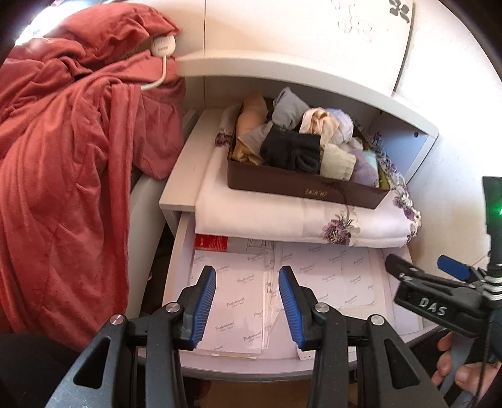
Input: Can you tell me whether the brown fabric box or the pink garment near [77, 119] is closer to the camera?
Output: pink garment
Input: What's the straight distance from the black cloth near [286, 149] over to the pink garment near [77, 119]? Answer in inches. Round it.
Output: 10
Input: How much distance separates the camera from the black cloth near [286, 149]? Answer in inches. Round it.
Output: 11
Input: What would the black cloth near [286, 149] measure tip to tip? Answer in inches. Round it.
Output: 3
